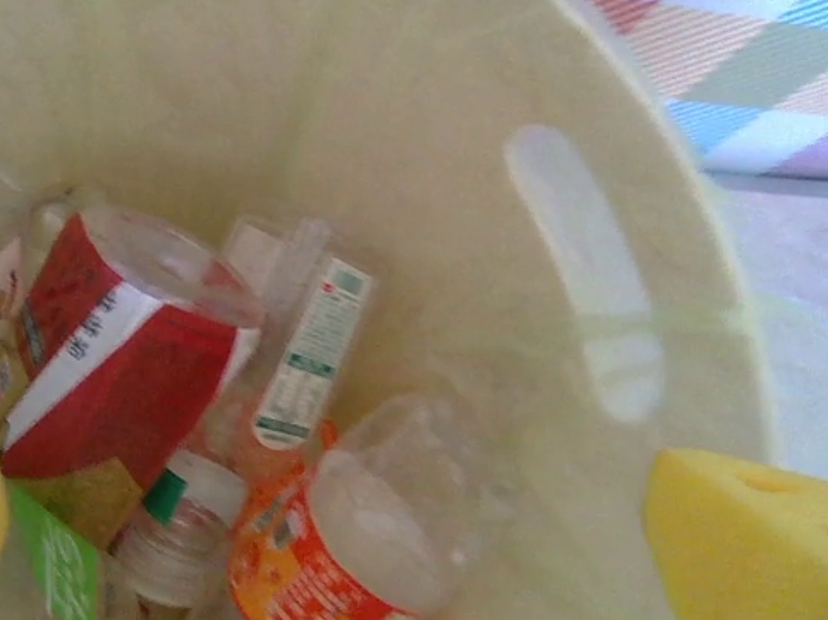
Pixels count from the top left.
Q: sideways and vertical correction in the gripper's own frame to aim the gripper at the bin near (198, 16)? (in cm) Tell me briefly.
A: Shift 4.0 cm to the left and 3.8 cm up.
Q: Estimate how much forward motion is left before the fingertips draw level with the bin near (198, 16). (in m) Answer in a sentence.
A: Only counting the approach direction, the bin near (198, 16) is forward of the fingertip plane by 0.167 m.
